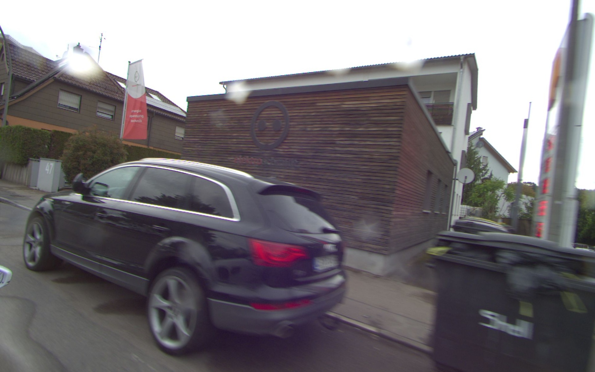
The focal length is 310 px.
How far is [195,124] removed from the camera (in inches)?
370

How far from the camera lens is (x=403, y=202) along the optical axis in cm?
677

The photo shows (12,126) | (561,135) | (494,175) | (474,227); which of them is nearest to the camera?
(561,135)

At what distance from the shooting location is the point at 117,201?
11.4 ft

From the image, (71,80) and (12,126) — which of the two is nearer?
(12,126)

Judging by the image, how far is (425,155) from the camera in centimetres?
842

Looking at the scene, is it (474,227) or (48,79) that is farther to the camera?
(48,79)

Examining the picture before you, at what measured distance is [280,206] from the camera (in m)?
2.72

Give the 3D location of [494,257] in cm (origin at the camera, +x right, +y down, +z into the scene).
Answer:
(166, 52, 260)

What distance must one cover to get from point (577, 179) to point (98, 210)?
7351 millimetres

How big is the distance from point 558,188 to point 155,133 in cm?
2655

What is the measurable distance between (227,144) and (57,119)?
697 inches

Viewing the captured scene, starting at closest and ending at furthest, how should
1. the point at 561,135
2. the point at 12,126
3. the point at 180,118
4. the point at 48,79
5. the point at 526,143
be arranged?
1. the point at 561,135
2. the point at 526,143
3. the point at 12,126
4. the point at 48,79
5. the point at 180,118

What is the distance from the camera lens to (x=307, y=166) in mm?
7223

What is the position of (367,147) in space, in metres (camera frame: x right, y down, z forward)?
(1.45, -0.96, 6.47)

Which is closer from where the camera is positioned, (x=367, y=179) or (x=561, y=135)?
(x=561, y=135)

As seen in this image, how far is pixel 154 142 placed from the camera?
25.4 metres

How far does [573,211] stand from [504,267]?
427 cm

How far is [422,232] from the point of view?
9.23 meters

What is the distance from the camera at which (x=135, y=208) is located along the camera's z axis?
331cm

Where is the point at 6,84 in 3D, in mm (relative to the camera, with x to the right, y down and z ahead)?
(-18776, -6810, 19657)

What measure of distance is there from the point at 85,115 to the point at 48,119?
93.1 inches

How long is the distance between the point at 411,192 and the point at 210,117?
236 inches
